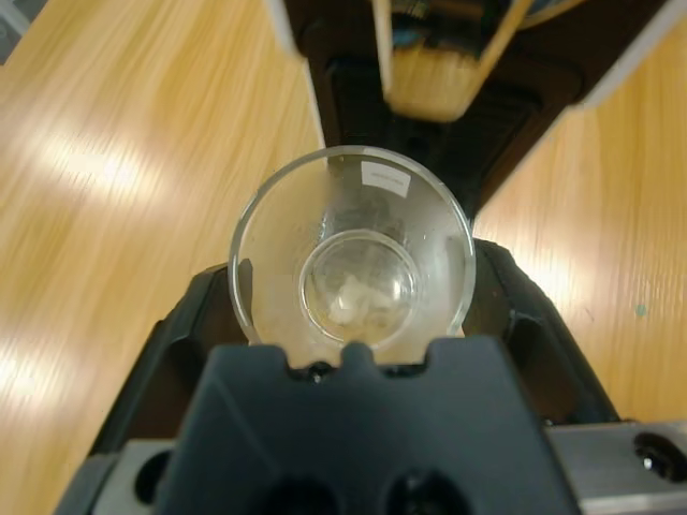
Operator: The point at [126, 161] is how far from the camera?
Robot: 230 mm.
Operator: What is the distance between the camera and the point at [318, 40]?
Robot: 94 mm.
Operator: So how far away from us is the point at [113, 81] in this picture?
Robot: 248 mm.
Operator: Let me check the distance from the point at [126, 161] to the point at [318, 40].
Robot: 205 mm.
Operator: From the camera, how far is the point at [294, 417]?
Robot: 48 mm.
Operator: How far away from the viewer does the point at [629, 209] sit?
Robot: 207 mm.
Operator: In this picture, how far from the camera is the point at [628, 229]?
Robot: 204 mm.
Operator: How far does the camera sit from the point at [528, 119]?
Robot: 105 mm.
